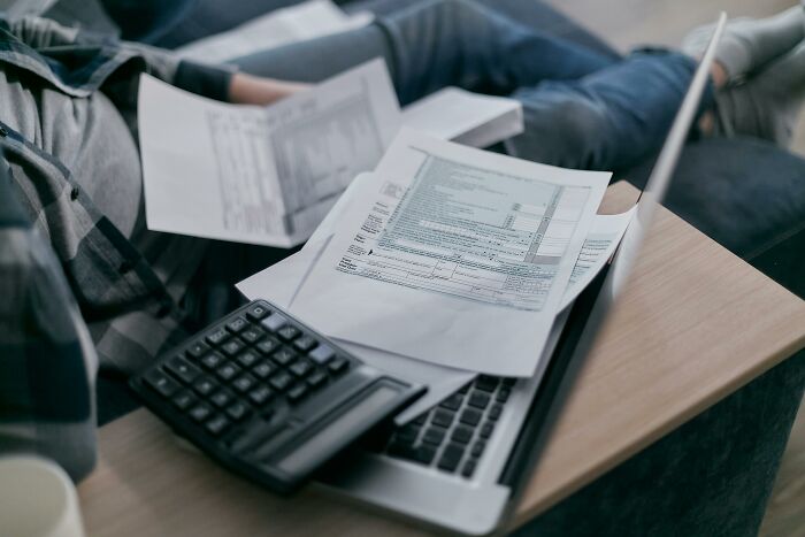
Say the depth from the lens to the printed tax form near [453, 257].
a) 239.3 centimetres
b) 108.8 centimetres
b)
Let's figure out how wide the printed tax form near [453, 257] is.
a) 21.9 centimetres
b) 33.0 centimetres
a)
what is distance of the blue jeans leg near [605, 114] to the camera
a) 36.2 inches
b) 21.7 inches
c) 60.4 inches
c)
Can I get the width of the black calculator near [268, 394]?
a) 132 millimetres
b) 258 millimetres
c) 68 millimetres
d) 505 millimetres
a)
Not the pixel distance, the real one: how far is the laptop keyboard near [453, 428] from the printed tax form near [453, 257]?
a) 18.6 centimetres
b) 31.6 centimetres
a)
